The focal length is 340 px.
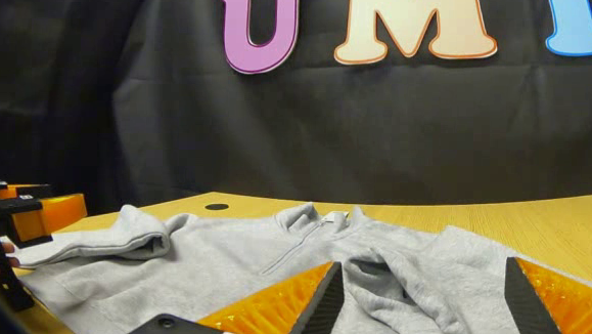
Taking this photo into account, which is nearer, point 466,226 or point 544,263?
point 544,263

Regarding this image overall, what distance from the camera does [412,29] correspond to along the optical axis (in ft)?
2.05

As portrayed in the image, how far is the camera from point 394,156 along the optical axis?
0.69m

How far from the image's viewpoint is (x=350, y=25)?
689mm

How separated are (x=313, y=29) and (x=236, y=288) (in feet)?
2.16

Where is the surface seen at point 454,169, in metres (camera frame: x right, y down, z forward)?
(0.332, 0.012, 0.639)

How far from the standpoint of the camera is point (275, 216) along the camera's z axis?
57.8 cm

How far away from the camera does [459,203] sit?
0.65 metres

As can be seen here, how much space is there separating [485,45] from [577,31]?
0.23 meters

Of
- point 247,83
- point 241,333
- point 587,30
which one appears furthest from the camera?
point 247,83

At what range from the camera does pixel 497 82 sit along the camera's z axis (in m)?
0.57

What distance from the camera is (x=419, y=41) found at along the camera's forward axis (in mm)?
626

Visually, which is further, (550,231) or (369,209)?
(369,209)

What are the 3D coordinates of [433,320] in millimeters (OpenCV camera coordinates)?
(99, 152, 236)

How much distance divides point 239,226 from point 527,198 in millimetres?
583

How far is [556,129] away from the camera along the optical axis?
0.52 m

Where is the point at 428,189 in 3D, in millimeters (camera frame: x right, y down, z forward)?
(284, 59, 672)

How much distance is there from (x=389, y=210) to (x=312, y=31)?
50.1 centimetres

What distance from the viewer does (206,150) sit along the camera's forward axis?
94.5 cm

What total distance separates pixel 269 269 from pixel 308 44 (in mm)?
595

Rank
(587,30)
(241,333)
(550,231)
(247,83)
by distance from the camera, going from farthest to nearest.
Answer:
(247,83) > (587,30) > (550,231) > (241,333)

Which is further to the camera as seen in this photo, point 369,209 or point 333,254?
point 369,209

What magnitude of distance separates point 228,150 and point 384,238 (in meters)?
0.57
